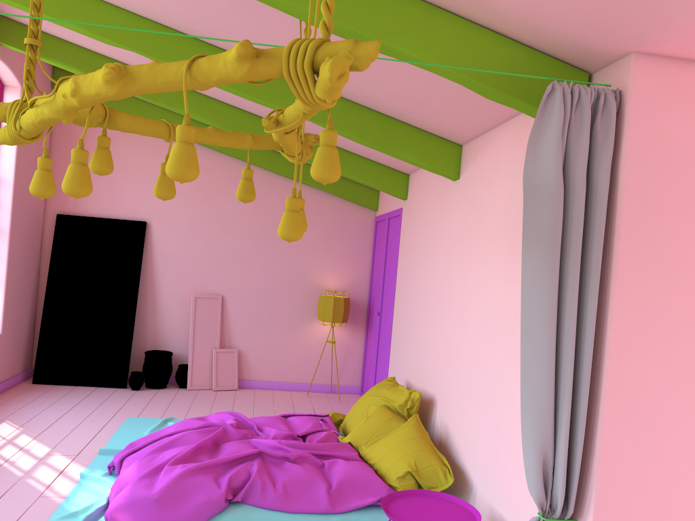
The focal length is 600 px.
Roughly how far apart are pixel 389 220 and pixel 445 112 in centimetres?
345

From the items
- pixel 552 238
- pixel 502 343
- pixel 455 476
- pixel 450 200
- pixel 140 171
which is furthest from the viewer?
pixel 140 171

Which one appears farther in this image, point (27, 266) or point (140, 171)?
point (140, 171)

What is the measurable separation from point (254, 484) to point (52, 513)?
1408 millimetres

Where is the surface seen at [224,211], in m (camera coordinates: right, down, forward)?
(-1.71, -0.78, 8.37)

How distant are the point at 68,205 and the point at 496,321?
6368 mm

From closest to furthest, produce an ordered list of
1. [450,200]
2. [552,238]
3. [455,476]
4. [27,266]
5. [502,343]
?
[552,238], [502,343], [455,476], [450,200], [27,266]

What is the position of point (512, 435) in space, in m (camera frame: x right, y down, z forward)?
(0.99, 1.01, 3.61)

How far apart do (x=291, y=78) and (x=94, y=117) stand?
4.22 feet

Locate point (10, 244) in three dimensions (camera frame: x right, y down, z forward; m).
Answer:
(-3.94, -0.27, 7.04)

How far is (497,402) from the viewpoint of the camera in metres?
3.86

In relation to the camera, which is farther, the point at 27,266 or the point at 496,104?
the point at 27,266

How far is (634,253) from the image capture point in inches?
107

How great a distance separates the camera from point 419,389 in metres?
5.69

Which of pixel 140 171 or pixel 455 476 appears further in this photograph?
pixel 140 171

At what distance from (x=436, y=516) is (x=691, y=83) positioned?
8.74 ft

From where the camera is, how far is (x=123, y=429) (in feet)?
20.0

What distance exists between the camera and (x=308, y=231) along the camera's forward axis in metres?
8.54

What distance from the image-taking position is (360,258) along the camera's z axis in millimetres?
8653

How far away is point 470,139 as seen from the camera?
4.78 metres

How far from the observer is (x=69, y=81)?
6.65 ft

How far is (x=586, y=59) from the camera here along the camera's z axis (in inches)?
115

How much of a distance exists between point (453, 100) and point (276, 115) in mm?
2133
